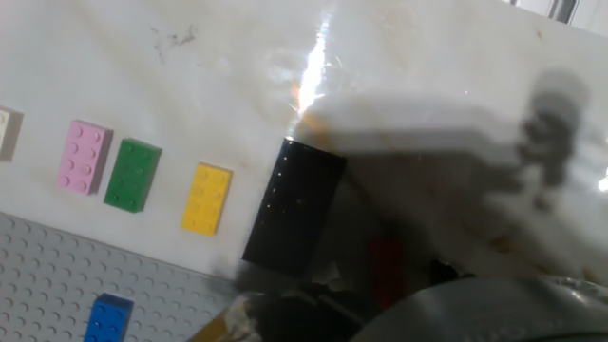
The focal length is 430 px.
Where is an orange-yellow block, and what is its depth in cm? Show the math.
Pixel: (212, 176)
Edge pixels: (197, 232), (215, 166)
Size in the image = sqrt((215 - 197)^2 + (232 - 166)^2) = 68 px
Real size: about 3.2 cm
Distance = focal length * real size / size in the image = 430 * 3.2 / 68 = 20.2 cm
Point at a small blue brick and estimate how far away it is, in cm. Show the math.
Pixel: (110, 312)
Edge pixels: (90, 316), (127, 325)
Size in the image = sqrt((127 - 90)^2 + (325 - 316)^2) = 38 px
Real size: about 1.8 cm
Distance = focal length * real size / size in the image = 430 * 1.8 / 38 = 20.4 cm
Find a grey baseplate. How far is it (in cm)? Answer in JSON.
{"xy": [60, 267], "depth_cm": 21.2}
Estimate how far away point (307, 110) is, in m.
0.204
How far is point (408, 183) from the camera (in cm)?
20.9
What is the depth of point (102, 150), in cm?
19.9
